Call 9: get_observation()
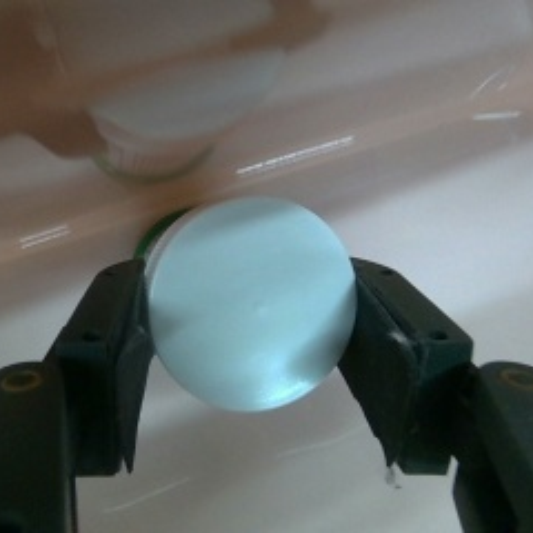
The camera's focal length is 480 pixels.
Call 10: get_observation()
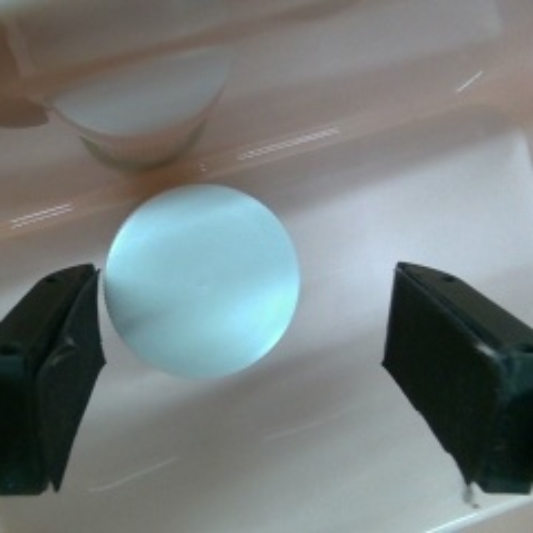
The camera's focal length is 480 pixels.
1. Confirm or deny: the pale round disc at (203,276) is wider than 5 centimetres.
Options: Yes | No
No
